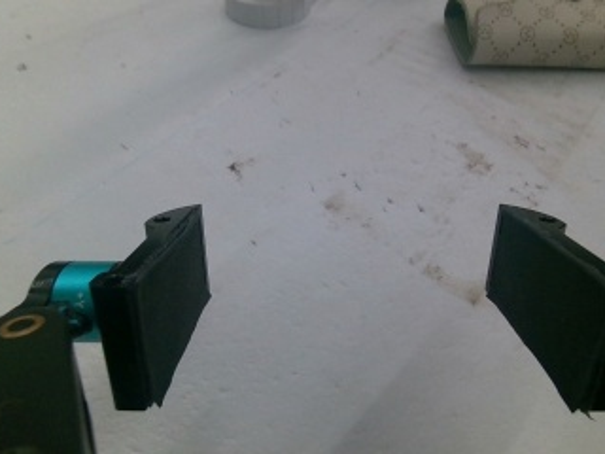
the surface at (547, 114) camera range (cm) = 22.6
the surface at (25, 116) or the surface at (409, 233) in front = surface at (409, 233)
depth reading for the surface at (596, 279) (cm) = 7.2
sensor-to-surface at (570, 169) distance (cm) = 20.1
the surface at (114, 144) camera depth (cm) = 20.7
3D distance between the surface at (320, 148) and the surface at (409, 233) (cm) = 6.4
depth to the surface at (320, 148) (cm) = 20.7
